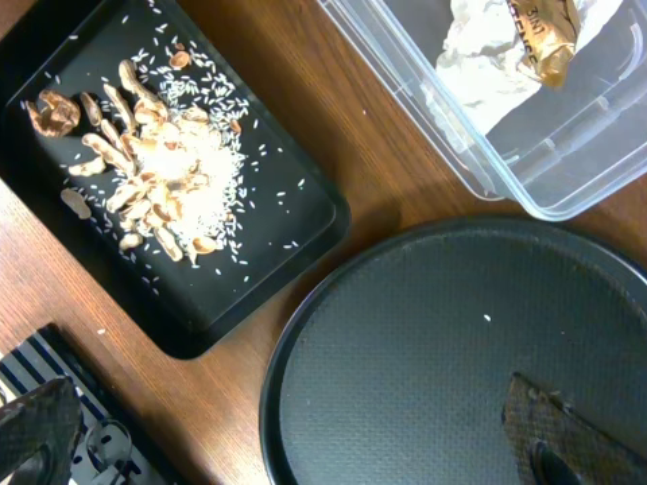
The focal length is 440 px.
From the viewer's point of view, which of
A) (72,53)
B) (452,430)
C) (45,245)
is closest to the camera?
(72,53)

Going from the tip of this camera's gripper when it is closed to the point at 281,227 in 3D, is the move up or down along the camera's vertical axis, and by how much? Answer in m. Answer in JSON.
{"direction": "up", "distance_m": 0.047}

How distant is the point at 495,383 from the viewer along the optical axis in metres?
0.38

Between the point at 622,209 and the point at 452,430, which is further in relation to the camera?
the point at 452,430

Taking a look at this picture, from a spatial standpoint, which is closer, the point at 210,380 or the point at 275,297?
the point at 275,297

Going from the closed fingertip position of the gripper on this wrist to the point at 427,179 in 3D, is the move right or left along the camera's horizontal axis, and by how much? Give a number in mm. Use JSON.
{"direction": "right", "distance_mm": 90}

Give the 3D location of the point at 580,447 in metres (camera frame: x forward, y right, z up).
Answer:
(0.074, 0.042, -0.034)

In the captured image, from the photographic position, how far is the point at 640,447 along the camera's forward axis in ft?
0.21

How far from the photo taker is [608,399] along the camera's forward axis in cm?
38.6

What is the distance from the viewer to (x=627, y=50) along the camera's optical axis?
1.096 ft

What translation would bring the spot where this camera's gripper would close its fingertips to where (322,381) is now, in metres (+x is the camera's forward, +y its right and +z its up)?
(0.291, 0.006, -0.089)

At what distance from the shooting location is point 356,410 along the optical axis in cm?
39.0

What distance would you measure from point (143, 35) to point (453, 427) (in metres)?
0.42

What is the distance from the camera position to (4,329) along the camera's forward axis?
0.38m

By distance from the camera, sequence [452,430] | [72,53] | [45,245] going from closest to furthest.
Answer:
[72,53] → [45,245] → [452,430]

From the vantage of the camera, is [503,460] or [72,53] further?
[503,460]

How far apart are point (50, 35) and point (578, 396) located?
1.719 ft

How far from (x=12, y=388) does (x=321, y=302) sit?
28.5cm

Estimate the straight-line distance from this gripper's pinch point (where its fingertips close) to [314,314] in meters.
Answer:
0.28

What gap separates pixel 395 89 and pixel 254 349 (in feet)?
0.80

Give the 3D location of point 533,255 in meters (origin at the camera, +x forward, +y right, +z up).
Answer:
(0.363, 0.168, -0.010)

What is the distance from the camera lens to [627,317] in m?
0.37

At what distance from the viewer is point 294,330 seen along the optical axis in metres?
0.37

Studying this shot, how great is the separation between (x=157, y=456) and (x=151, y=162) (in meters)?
0.26

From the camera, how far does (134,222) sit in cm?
35.9

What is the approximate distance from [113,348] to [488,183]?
348mm

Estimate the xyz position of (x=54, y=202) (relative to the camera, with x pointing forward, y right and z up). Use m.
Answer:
(0.350, -0.225, 0.033)
